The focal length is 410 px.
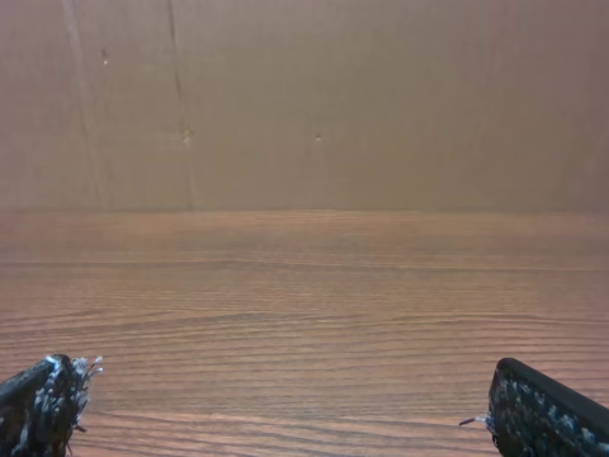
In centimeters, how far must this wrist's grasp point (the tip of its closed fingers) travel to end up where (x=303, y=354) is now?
27.5

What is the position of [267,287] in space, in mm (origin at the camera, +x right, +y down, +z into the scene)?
(-42, 65, 452)

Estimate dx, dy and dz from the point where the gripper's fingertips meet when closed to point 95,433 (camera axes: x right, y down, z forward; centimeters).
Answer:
(-14.5, 11.1, 19.1)

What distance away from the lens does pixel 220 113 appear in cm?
58.1

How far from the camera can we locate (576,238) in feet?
1.82

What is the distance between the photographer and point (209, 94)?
570mm

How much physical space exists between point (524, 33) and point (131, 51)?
51.8 centimetres

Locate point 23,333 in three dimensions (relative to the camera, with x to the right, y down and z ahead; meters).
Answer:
(-0.268, 0.100, 0.381)

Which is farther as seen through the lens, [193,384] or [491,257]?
[491,257]

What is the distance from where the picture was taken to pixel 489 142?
59.6 centimetres

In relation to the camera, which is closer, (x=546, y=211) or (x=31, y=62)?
(x=31, y=62)

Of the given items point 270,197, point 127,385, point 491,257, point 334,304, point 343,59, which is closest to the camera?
point 127,385

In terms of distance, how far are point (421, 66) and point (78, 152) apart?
1.679ft

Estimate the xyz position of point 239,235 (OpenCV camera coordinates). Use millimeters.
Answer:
(-90, 9, 563)

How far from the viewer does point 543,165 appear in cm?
60.9

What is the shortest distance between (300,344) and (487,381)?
0.513ft

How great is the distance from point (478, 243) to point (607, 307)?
15.8 cm

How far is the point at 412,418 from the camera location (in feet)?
0.99

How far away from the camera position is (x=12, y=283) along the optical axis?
45.6 centimetres

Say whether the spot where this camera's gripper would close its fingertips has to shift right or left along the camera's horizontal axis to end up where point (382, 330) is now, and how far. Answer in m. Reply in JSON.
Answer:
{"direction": "right", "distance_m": 0.076}

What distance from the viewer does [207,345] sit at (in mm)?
368

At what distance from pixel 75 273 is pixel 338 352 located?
325 millimetres

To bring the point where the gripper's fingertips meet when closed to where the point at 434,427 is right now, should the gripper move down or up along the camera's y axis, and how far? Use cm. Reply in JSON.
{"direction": "down", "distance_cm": 10.7}

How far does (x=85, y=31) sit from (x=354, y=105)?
0.38 metres

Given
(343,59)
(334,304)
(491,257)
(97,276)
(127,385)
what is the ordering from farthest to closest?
(343,59) > (491,257) > (97,276) > (334,304) > (127,385)

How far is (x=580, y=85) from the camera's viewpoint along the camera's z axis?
56.0cm

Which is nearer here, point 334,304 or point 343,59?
point 334,304
